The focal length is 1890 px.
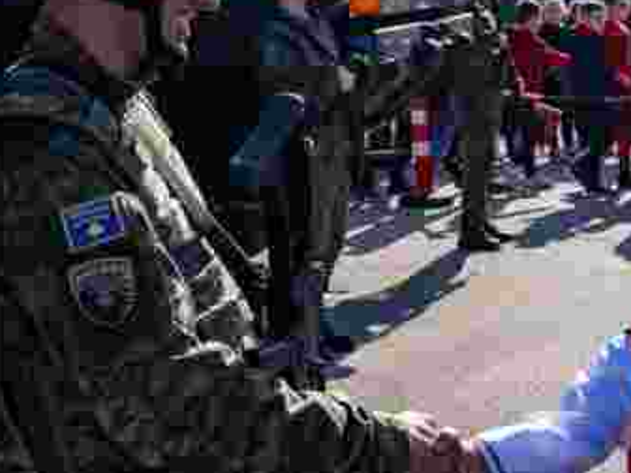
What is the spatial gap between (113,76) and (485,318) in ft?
24.1

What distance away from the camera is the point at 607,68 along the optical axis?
635 inches

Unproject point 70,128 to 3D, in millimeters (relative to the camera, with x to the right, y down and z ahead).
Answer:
(-328, -145, 2531)

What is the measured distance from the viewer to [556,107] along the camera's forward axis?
55.6ft

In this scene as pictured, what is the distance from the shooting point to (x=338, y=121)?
9.18 metres

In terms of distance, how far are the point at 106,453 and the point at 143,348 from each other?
183 mm

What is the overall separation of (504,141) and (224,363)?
61.8ft

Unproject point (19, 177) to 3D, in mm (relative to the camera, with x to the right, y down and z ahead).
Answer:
(-392, -79, 2511)

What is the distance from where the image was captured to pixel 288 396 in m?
2.63

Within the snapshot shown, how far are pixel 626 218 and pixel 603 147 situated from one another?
6.09 ft

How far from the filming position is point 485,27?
44.4 feet

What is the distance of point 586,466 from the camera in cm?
303

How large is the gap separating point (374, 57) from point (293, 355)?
7845mm

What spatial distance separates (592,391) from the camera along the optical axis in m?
3.05

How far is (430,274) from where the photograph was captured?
37.5 ft

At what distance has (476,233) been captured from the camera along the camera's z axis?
12.4 m

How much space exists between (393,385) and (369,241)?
4706 mm

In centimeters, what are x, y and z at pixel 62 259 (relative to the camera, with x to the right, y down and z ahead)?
(-33, 3, 248)
